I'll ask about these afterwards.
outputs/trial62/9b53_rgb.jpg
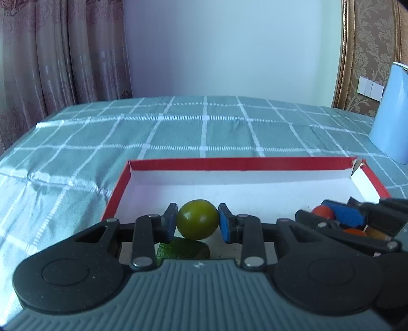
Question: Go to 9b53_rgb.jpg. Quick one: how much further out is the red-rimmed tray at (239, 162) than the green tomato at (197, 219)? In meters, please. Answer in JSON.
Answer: {"answer_m": 0.080}

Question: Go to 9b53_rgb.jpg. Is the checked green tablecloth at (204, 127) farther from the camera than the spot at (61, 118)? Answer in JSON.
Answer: {"answer": false}

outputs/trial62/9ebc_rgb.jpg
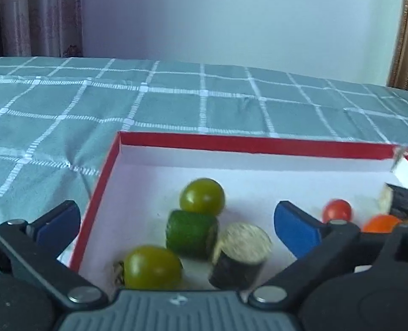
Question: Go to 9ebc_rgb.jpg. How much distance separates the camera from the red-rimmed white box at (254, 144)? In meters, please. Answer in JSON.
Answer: {"answer_m": 0.304}

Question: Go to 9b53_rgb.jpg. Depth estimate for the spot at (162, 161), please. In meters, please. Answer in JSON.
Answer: {"answer_m": 0.210}

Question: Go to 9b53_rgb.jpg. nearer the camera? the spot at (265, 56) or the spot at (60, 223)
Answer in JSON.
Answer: {"answer": "spot at (60, 223)"}

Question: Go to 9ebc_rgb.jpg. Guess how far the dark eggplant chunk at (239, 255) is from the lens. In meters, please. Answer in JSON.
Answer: {"answer_m": 0.181}

